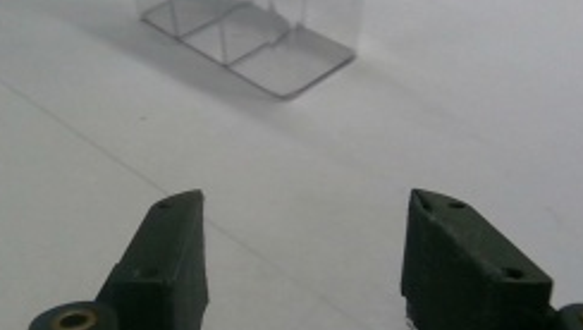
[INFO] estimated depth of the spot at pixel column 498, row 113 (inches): 9.8
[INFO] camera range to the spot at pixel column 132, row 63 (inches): 11.1
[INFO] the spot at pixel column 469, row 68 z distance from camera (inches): 10.8
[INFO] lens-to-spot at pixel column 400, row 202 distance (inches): 8.2
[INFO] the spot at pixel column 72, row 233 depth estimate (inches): 7.8
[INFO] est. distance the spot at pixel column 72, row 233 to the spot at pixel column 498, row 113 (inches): 7.6
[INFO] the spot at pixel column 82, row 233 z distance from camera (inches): 7.8
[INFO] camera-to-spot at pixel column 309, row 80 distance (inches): 10.5
